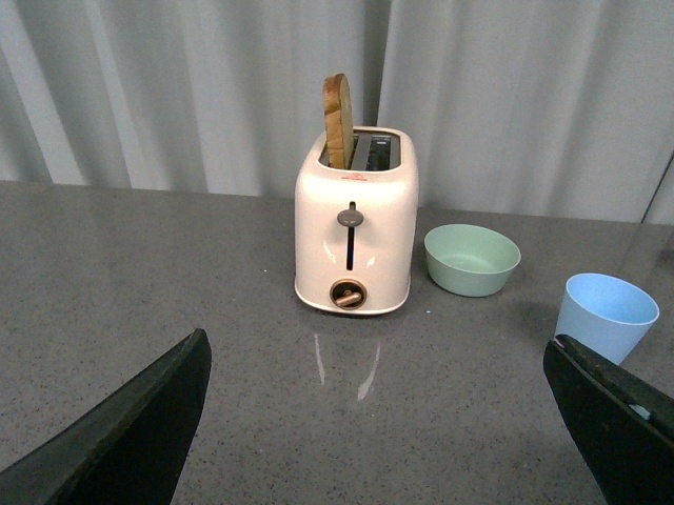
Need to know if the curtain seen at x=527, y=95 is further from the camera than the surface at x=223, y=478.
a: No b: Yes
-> b
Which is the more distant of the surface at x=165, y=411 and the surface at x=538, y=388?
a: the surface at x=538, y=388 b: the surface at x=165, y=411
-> a
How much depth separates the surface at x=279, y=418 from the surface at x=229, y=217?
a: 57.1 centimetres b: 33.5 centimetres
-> b
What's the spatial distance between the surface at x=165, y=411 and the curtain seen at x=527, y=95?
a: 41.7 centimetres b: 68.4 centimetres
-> b
